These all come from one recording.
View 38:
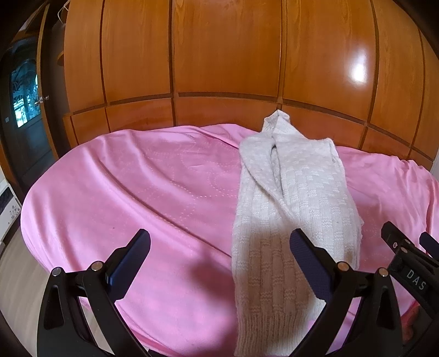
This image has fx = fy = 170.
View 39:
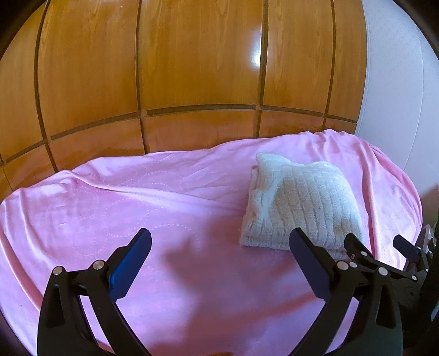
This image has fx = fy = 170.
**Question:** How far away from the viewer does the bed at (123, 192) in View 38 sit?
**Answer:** Roughly 0.316 m

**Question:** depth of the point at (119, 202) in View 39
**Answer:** Roughly 0.320 m

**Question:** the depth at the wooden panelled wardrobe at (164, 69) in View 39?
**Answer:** Roughly 0.398 m

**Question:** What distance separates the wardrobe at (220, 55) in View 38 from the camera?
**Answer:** Roughly 0.482 m

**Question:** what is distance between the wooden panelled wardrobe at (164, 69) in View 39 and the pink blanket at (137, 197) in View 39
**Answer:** Roughly 0.376 m

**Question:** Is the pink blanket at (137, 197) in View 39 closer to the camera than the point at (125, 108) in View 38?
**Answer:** Yep

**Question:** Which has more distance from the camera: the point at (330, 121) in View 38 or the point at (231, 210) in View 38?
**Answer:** The point at (330, 121) in View 38

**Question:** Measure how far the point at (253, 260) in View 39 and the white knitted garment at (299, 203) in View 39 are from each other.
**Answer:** Roughly 0.115 m

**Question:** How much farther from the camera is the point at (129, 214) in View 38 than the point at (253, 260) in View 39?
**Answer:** 0.051 m

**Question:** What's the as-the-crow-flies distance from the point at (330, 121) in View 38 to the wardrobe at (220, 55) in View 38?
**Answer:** Roughly 0.486 m

